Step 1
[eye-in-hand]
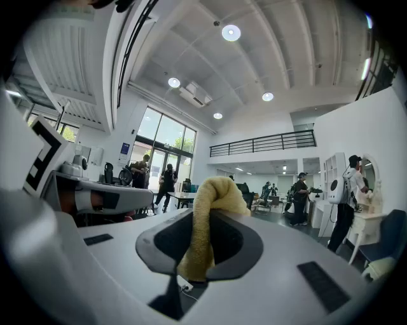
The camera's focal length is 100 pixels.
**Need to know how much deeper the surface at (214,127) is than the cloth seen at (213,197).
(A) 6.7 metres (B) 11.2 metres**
(A)

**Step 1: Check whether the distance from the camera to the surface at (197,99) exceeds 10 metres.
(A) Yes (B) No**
(B)

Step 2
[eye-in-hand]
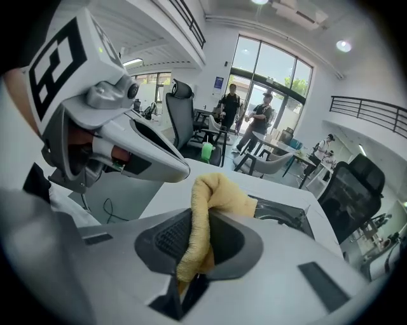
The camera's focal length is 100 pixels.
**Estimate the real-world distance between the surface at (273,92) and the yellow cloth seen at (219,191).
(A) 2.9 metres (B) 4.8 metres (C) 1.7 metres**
(B)

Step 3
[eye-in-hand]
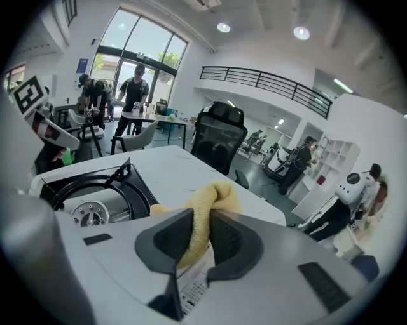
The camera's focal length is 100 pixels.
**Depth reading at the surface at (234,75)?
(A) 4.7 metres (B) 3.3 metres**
(B)

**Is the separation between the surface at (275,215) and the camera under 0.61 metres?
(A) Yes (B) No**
(A)

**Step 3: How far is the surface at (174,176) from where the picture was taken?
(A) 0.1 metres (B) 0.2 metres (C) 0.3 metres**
(C)

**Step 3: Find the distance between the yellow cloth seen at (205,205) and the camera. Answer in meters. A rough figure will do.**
0.1 metres

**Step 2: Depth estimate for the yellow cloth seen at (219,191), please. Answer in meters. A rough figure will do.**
0.1 metres

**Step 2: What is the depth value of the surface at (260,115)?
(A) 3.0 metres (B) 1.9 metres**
(B)

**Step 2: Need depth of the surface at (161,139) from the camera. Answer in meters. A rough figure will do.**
0.1 metres

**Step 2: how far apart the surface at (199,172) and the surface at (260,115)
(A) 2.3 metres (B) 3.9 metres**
(A)

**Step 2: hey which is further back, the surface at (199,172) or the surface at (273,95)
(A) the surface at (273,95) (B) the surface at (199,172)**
(A)

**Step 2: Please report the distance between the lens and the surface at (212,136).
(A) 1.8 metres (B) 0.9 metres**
(A)

